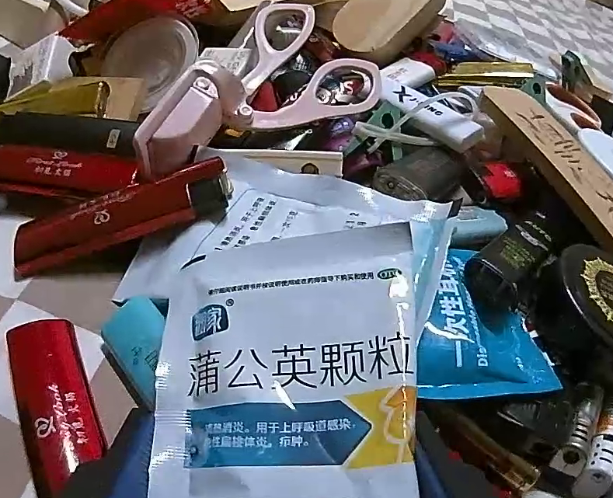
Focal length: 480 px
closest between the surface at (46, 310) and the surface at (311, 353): surface at (311, 353)
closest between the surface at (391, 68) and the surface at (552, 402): surface at (552, 402)
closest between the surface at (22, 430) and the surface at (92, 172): surface at (22, 430)
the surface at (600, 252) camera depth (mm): 151
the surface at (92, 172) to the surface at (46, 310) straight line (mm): 56
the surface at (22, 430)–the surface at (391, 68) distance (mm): 256
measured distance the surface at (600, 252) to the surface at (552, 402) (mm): 61
